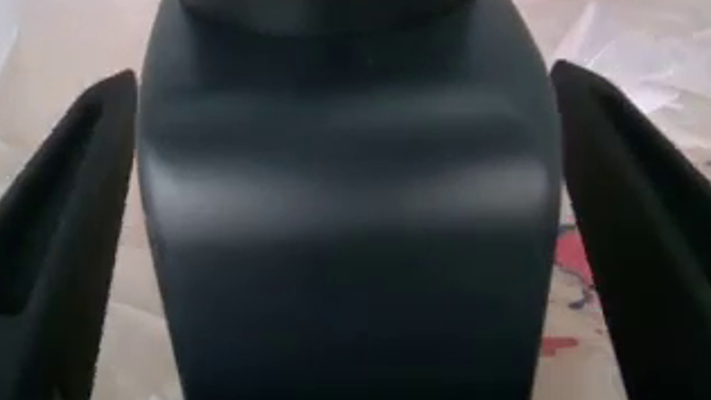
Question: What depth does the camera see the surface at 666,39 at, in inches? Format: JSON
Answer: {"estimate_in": 8.8}

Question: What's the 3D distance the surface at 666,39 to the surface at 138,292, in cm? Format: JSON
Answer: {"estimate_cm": 16.6}

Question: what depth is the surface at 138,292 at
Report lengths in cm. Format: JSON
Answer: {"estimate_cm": 18.9}

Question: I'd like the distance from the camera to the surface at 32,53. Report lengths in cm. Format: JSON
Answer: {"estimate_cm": 18.5}

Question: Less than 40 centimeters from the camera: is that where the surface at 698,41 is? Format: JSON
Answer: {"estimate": true}

